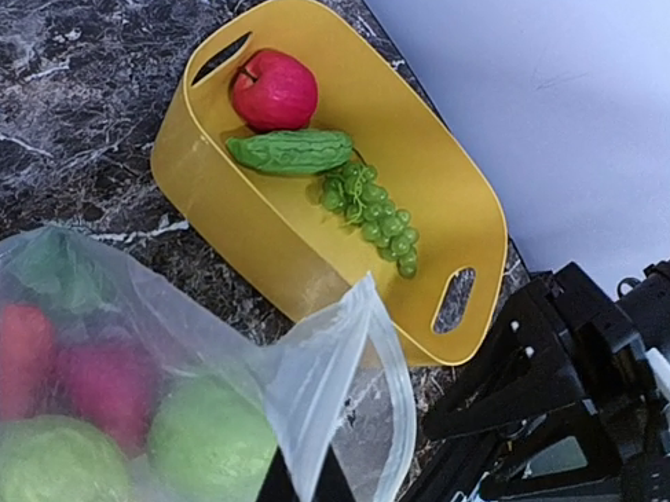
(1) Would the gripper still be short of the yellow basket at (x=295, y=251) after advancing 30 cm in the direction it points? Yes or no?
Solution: No
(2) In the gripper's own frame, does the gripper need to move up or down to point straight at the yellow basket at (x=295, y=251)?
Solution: down
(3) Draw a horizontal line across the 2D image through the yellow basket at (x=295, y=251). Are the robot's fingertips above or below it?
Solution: Below
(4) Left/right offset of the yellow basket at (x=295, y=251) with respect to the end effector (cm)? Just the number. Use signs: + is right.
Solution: -0.3
